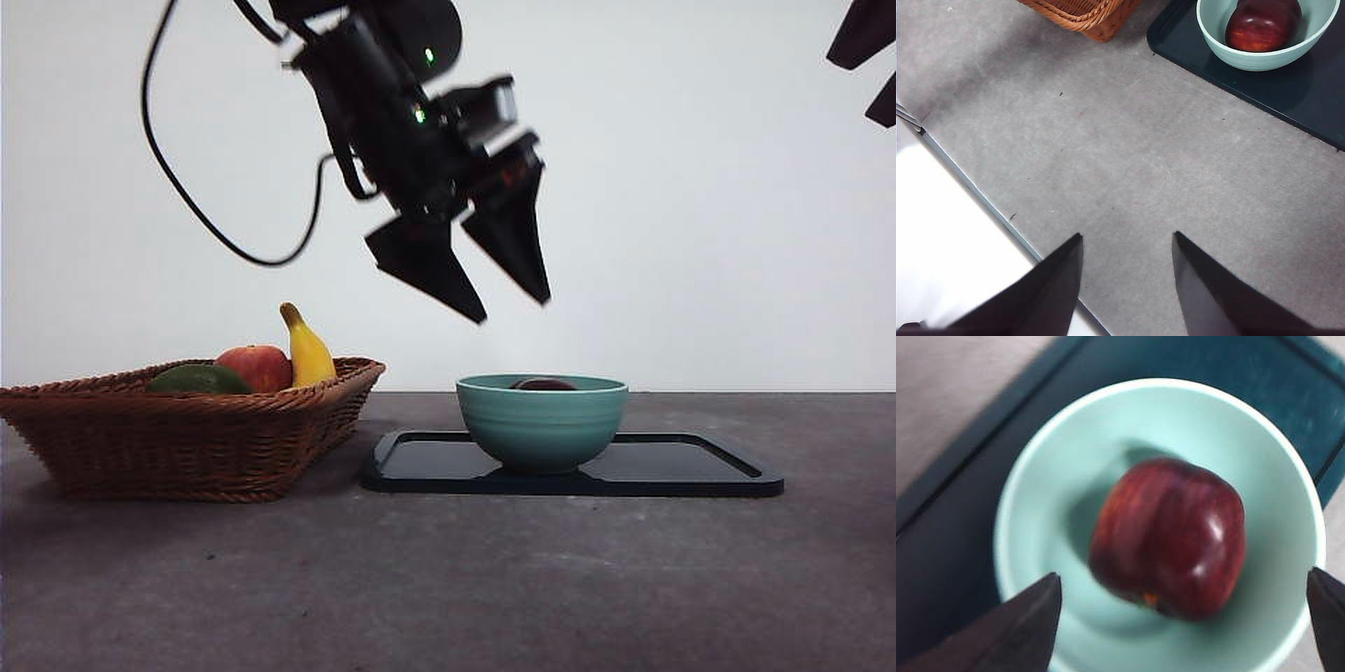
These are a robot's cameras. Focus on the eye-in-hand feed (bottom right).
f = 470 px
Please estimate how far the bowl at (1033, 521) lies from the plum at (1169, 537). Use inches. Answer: Approx. 2.2 in
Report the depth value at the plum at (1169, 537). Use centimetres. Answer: Approx. 18.6 cm
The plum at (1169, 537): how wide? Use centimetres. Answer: Approx. 6.4 cm
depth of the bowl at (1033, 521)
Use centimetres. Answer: Approx. 19.3 cm
